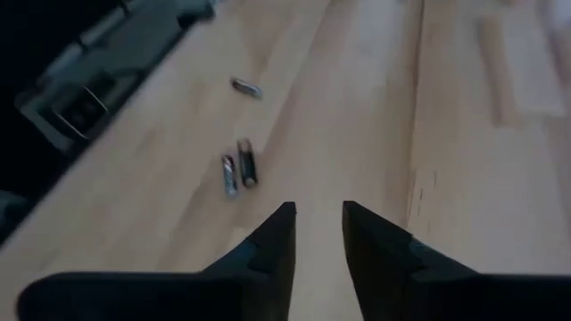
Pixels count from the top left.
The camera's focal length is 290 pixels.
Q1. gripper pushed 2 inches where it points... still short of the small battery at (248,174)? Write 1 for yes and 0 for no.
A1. 1

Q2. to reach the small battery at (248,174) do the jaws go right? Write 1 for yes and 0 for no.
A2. 0

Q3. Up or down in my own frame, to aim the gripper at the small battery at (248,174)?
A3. down

